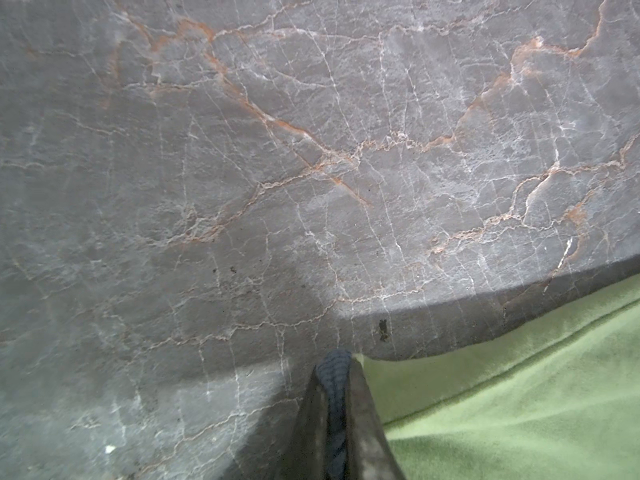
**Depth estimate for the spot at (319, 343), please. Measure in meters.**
0.116 meters.

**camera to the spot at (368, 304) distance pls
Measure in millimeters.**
119 millimeters.

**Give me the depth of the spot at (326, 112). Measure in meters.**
0.119 meters.

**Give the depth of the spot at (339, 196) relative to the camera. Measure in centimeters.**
11.9 centimeters.

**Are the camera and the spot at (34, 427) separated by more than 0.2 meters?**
No.

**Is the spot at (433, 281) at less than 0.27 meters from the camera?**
Yes.

